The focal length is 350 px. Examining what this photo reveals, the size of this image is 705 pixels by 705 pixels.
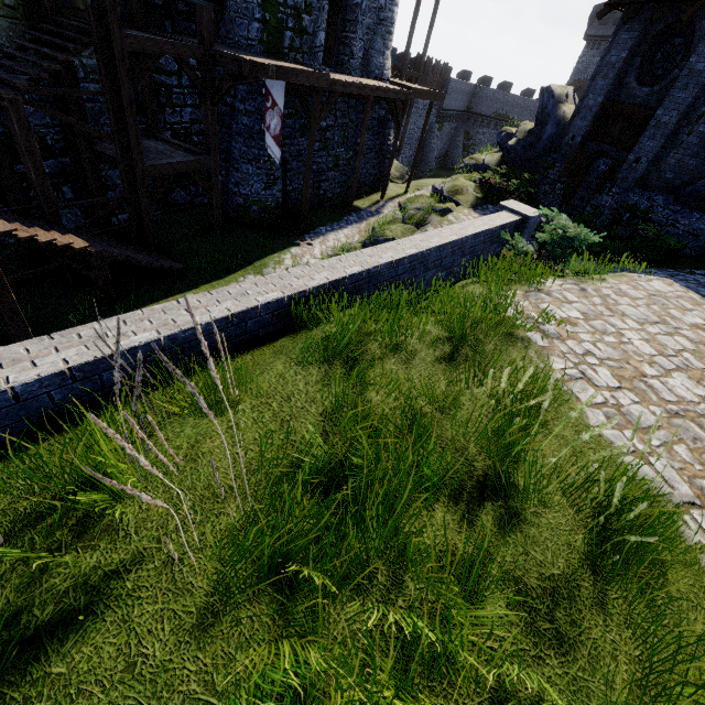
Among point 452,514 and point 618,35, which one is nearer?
point 452,514

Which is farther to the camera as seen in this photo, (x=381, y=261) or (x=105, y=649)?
(x=381, y=261)

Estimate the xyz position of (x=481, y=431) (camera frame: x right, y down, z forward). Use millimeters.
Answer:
(1069, 651, 2912)

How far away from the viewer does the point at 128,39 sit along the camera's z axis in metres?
9.00

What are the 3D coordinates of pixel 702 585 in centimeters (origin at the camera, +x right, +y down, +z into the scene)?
(244, 162, 246)

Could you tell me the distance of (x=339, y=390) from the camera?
10.1ft

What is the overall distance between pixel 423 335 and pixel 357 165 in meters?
16.7

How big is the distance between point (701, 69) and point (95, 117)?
20.4 m

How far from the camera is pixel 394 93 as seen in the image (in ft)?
57.6

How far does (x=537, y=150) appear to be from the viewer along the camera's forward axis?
17.7 metres

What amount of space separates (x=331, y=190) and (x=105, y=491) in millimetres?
20340

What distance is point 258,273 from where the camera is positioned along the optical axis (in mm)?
12984

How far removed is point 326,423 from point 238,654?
1.56 m

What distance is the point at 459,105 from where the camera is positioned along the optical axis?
3956 centimetres

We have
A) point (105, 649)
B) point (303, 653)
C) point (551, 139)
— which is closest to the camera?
point (303, 653)

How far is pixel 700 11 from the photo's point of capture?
11.9 meters

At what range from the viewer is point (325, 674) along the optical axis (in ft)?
5.29

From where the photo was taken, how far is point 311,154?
14.7 meters

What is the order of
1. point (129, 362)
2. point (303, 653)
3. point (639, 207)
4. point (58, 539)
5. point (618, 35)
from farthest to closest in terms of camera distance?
point (618, 35)
point (639, 207)
point (129, 362)
point (58, 539)
point (303, 653)

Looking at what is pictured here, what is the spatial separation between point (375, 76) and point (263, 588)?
78.8 ft

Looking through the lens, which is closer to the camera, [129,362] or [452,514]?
[452,514]

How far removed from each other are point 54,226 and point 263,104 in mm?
9301

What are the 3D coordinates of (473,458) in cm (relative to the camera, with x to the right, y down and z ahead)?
(101, 89, 295)
